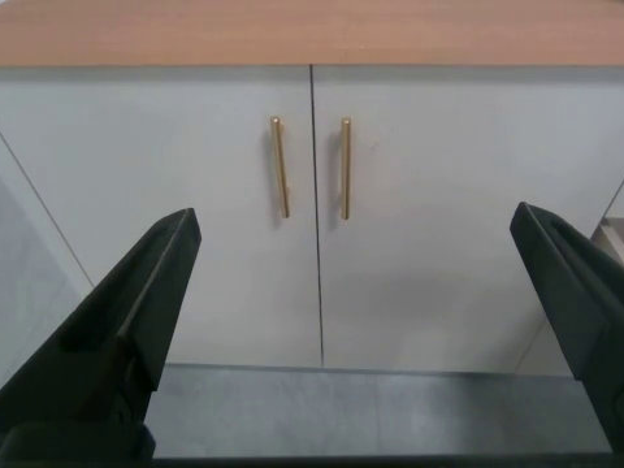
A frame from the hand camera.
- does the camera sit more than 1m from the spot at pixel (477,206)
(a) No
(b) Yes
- a
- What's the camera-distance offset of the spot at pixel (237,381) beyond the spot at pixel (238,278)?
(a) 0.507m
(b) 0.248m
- b
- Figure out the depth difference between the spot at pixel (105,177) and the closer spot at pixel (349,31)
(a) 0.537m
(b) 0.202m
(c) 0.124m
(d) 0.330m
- c
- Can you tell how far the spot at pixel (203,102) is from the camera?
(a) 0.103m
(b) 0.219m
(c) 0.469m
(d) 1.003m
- c
